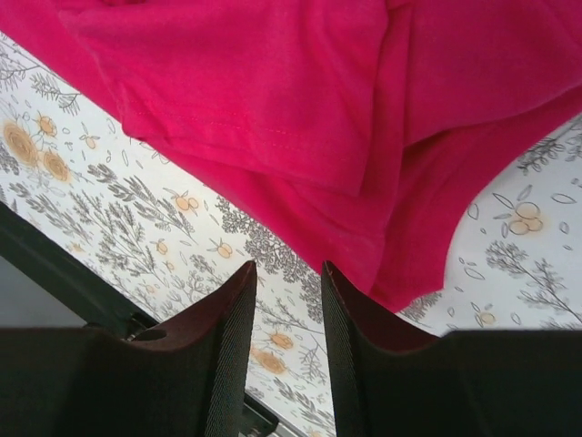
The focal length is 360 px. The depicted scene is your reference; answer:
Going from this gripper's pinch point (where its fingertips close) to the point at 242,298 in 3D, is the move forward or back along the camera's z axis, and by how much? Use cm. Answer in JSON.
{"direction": "back", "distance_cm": 4.5}

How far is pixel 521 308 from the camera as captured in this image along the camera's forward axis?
0.633 feet

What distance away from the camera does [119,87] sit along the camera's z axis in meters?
0.21

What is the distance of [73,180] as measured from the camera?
31.2 centimetres

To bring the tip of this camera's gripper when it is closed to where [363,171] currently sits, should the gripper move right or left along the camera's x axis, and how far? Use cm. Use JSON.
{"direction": "right", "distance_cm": 3.3}

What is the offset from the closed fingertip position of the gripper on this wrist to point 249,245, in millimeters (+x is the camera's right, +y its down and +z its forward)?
(-29, -3, 110)

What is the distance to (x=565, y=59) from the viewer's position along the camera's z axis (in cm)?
11.7

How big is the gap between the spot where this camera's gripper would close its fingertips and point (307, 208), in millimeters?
56

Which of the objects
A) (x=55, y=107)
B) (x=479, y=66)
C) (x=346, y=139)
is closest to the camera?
(x=479, y=66)

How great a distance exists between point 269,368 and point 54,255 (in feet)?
0.92

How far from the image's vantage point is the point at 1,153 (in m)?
0.34

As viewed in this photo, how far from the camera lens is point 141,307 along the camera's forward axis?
0.38m

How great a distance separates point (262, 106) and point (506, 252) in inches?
5.65

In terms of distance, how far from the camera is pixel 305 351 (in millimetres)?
296

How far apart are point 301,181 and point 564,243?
0.13 metres

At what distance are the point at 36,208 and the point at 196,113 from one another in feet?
0.90

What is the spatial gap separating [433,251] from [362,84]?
9.8cm

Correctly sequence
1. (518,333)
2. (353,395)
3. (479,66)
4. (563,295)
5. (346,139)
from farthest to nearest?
1. (563,295)
2. (346,139)
3. (479,66)
4. (353,395)
5. (518,333)

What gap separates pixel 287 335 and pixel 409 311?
11.0cm

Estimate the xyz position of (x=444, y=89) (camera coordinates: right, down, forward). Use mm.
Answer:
(61, -53, 141)

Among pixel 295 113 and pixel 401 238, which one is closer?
pixel 295 113

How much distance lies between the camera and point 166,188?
0.27m

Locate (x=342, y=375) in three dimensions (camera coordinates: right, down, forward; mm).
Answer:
(12, 36, 85)

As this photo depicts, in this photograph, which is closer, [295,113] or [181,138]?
[295,113]

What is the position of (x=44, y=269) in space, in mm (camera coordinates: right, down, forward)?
(-307, 58, 438)

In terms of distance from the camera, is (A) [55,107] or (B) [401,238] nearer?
(B) [401,238]

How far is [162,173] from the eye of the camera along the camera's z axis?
0.850ft
